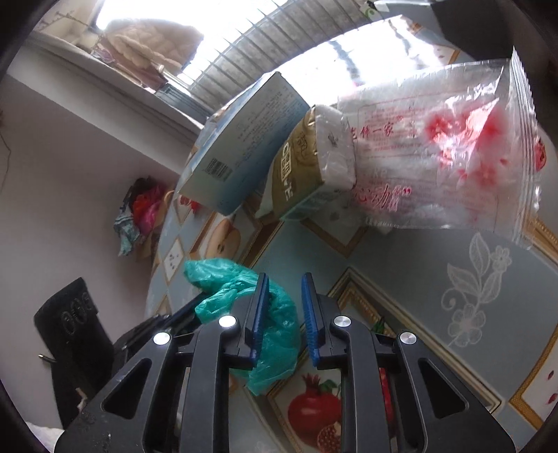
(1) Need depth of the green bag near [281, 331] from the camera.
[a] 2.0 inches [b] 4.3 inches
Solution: b
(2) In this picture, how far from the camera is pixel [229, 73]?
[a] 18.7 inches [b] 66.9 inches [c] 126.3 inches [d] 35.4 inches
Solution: b
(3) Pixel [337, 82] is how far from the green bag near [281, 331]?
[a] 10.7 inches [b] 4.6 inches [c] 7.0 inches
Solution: a
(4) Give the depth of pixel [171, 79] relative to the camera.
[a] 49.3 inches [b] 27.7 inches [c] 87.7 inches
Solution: a
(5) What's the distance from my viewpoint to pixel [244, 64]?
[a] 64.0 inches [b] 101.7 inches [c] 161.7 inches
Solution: a
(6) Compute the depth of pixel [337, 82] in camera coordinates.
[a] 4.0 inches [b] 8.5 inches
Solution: b
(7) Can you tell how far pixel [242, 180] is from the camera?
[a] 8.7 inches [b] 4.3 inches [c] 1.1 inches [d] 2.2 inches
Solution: a
